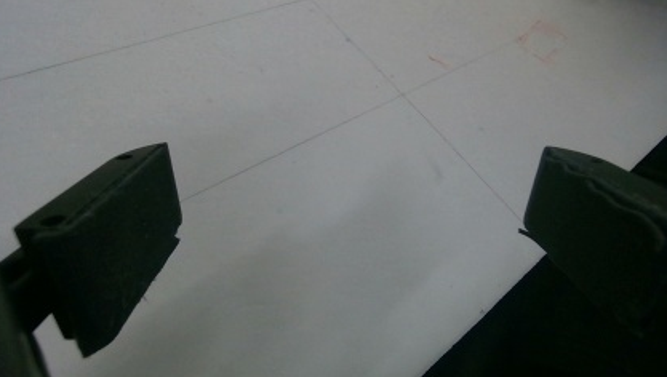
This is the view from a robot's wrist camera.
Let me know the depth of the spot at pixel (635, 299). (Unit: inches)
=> About 2.4 in from the camera.
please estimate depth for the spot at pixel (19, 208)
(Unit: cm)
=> It's about 12.9 cm away.
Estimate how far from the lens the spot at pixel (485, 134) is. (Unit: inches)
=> It's about 7.6 in away.
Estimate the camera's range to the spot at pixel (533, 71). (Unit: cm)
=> That's 23.1 cm.
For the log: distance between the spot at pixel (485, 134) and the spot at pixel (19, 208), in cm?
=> Just about 21.7 cm.
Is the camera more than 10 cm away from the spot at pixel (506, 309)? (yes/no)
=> yes
